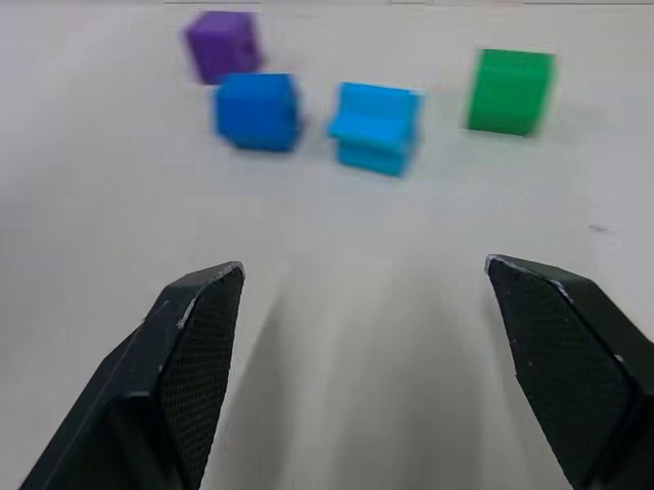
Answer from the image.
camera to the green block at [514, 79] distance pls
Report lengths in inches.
6.2 inches

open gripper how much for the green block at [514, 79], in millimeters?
28 millimeters

